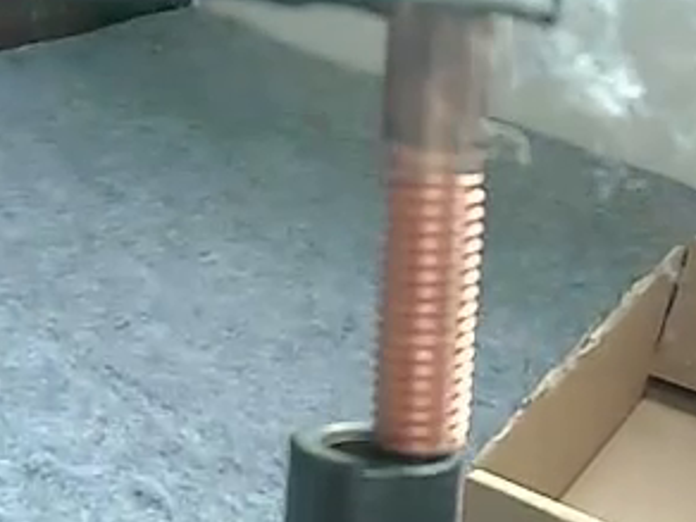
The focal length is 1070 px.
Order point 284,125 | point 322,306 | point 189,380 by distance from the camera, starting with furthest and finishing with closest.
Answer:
1. point 284,125
2. point 322,306
3. point 189,380

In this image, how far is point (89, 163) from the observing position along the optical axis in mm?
548

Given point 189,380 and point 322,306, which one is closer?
point 189,380

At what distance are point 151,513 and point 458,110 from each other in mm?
241

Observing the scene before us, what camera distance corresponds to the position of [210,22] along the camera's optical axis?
0.76 m

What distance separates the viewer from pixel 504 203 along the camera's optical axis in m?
0.51

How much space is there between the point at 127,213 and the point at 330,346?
14.7 centimetres

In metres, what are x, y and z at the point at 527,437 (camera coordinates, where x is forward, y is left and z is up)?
(0.279, -0.047, -0.046)

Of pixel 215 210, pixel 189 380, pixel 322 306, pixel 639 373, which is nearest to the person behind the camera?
pixel 639 373

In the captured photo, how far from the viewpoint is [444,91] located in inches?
4.00

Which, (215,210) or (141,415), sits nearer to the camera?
(141,415)

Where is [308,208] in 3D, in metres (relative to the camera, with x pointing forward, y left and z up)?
(0.503, 0.018, 0.024)

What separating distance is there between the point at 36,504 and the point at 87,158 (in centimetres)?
26.7

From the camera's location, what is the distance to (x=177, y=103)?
2.043ft

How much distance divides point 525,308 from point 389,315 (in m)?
0.33

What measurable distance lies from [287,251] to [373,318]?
0.07m

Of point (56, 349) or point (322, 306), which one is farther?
point (322, 306)

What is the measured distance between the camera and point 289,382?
376 millimetres

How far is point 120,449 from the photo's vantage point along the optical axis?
0.34 m

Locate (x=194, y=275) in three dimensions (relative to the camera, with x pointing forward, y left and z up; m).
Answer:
(0.447, 0.063, -0.006)

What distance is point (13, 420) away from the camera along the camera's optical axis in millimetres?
358

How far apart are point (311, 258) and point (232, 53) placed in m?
0.28

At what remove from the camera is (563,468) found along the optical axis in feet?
1.02
